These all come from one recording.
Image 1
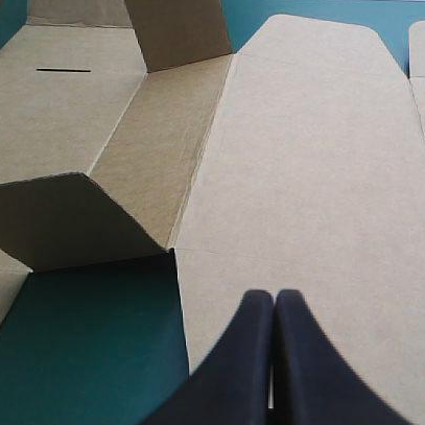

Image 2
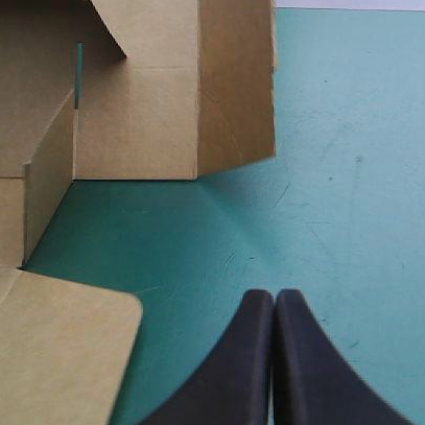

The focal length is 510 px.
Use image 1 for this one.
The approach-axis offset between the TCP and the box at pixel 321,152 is 287 millimeters.
